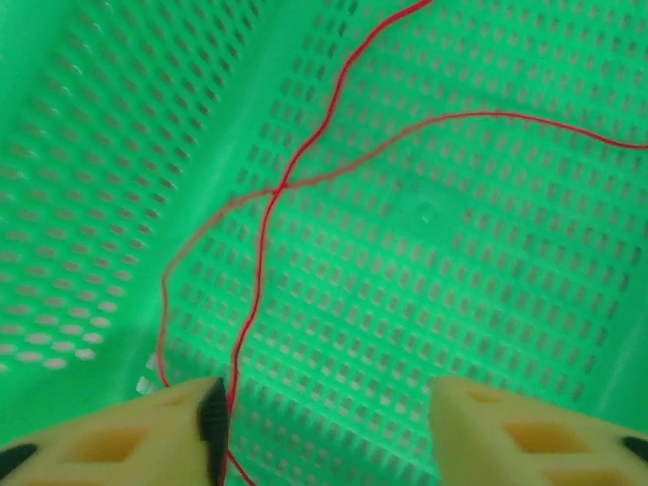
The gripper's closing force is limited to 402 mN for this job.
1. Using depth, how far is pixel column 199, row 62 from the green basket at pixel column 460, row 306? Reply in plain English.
The green basket at pixel column 460, row 306 lies at a distance from pixel column 199, row 62 of about 14.2 cm.
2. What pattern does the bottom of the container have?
It has rows of small slots cut through it.
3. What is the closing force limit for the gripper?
402 mN
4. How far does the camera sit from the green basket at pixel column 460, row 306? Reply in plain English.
The green basket at pixel column 460, row 306 appears at a camera distance of 17.1 cm.
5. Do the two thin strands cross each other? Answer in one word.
Yes
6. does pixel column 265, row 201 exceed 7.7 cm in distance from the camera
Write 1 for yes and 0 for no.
1
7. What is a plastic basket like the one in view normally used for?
It is normally used for holding, storing or carrying things.
